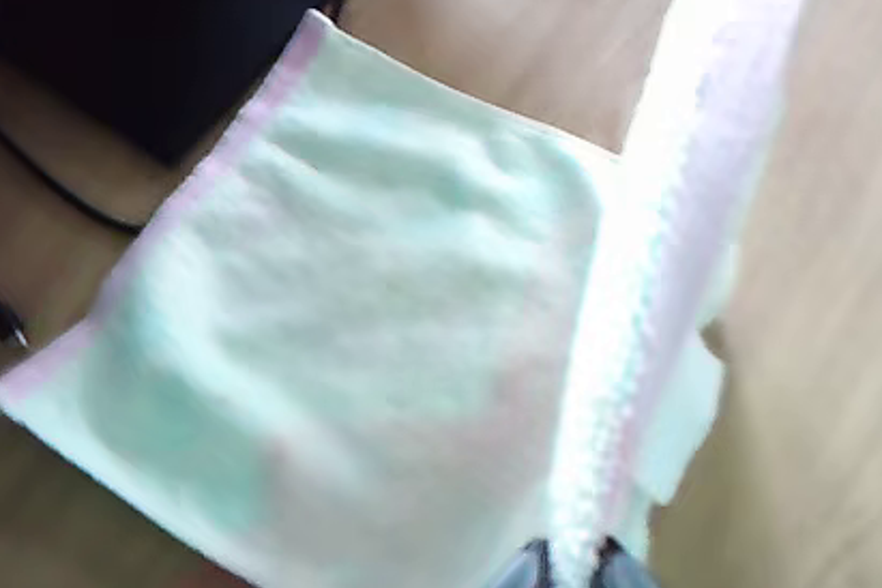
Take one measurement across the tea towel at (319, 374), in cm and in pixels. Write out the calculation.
Real size ≈ 22.7 cm
Opposite edges: (197, 550), (503, 112)
Apparent size = √((503 − 197)² + (550 − 112)²) = 534 px
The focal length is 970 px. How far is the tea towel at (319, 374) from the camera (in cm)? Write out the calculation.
Distance = focal length × real size ÷ apparent size = 970 × 22.7 ÷ 534 = 41.2 cm
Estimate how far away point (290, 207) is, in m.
0.432
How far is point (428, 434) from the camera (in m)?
0.387
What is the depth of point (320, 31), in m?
0.461
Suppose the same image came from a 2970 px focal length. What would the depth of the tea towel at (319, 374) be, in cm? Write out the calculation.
Distance = focal length × real size ÷ apparent size = 2970 × 22.7 ÷ 534 = 126.3 cm
